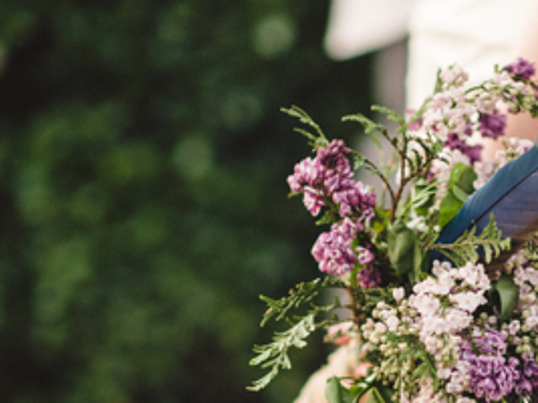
- Can the hand, opened 2 centimeters, get around the purple flower located at x=331, y=184? Answer yes or no.
= no
